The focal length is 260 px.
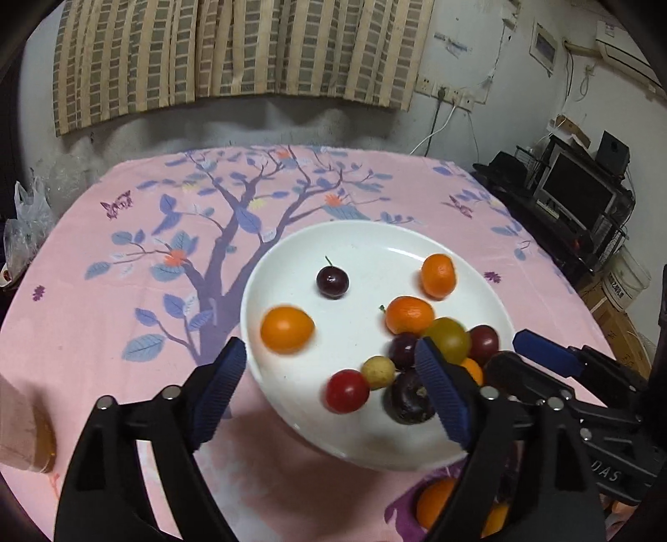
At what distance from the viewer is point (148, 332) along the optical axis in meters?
0.182

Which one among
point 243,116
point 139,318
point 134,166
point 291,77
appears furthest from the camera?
point 243,116

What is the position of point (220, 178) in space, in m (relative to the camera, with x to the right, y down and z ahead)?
(-0.181, -0.158, 0.375)

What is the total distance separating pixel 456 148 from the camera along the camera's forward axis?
1.038 metres

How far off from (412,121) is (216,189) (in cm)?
95.4

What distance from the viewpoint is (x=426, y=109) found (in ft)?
2.941

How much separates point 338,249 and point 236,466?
0.226 m

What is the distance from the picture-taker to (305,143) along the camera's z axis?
928 mm

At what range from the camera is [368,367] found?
0.172 meters

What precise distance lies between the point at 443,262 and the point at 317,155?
1.198 ft

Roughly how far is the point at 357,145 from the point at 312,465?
1.081 m

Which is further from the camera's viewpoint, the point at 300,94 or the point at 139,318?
the point at 300,94

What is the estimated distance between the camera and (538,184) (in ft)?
3.545

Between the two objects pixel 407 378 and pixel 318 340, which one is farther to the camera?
pixel 318 340

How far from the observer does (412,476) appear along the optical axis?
5.33 inches

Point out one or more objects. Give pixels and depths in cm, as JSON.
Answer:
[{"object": "pink tree-print cloth", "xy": [125, 250], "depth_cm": 23.9}]

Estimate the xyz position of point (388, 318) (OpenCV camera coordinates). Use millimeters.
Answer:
(49, 37, 208)

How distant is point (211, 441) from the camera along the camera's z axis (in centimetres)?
13.6
